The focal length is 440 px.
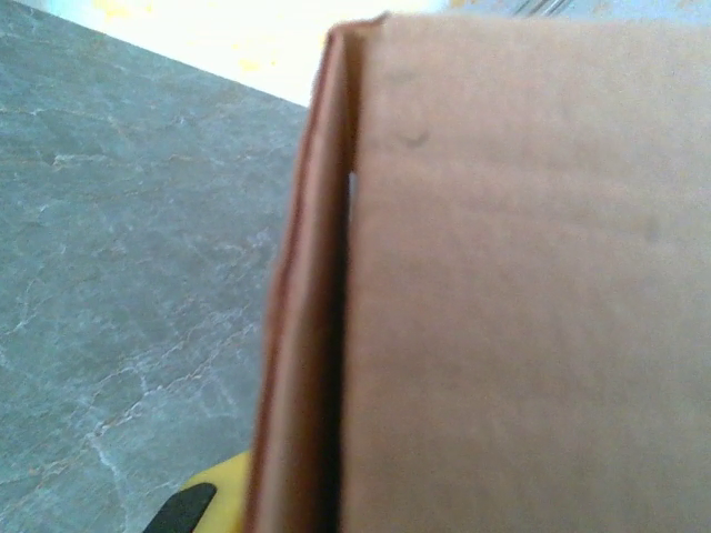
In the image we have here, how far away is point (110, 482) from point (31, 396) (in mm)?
49

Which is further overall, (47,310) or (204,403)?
(204,403)

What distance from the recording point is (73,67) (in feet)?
1.03

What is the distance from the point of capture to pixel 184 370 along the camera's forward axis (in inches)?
9.33

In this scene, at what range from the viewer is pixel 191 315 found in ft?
0.85

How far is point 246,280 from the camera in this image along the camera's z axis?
31.0cm

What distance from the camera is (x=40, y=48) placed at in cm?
30.3

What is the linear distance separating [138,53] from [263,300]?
254 millimetres

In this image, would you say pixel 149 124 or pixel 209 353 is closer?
pixel 209 353

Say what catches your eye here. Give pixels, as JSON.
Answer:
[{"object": "box", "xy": [522, 311]}]

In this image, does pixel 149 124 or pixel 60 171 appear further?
pixel 149 124

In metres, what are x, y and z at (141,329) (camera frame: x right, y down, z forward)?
(-0.112, 0.033, 0.233)

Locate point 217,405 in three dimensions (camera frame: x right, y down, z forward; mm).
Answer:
(-73, 76, 238)

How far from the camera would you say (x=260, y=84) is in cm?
49.9

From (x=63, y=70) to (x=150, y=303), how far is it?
0.19 metres

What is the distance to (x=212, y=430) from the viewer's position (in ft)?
0.75

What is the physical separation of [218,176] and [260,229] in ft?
0.18

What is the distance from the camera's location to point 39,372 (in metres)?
0.19
